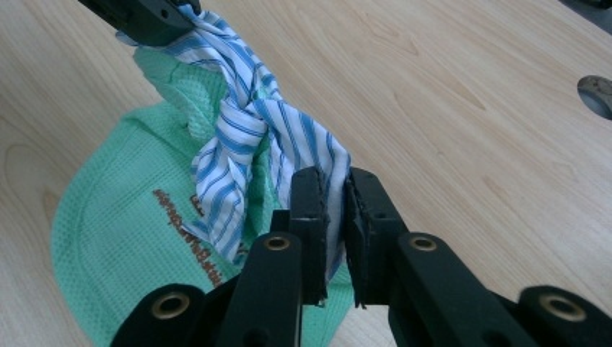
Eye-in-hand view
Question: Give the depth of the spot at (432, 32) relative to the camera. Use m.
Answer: 0.282 m

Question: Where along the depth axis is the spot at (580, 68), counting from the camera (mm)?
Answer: 281 mm

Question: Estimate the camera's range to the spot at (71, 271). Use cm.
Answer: 16.7 cm

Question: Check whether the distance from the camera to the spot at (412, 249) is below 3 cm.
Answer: no

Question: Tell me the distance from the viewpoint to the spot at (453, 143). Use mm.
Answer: 232 mm

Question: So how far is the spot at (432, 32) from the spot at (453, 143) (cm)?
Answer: 11.6 cm

